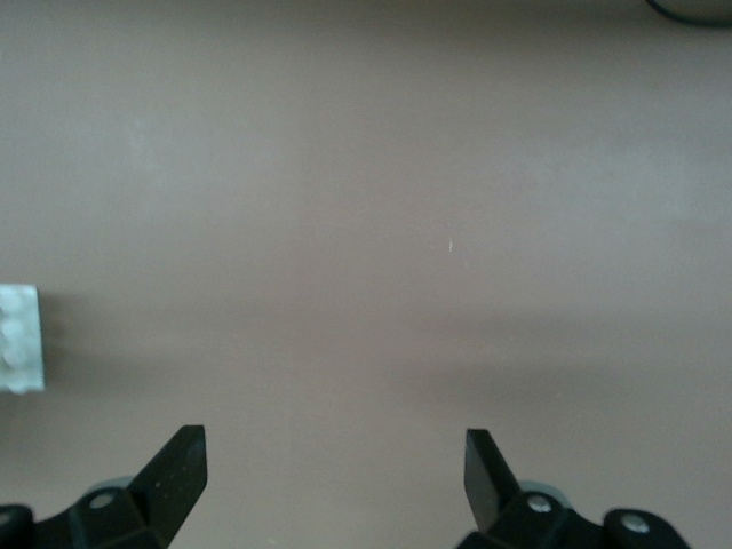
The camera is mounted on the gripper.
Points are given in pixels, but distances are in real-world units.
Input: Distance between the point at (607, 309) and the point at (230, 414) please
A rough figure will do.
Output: ~505 mm
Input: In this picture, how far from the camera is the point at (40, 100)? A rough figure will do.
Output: ~514 mm
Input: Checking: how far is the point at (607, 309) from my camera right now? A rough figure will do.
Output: ~569 mm
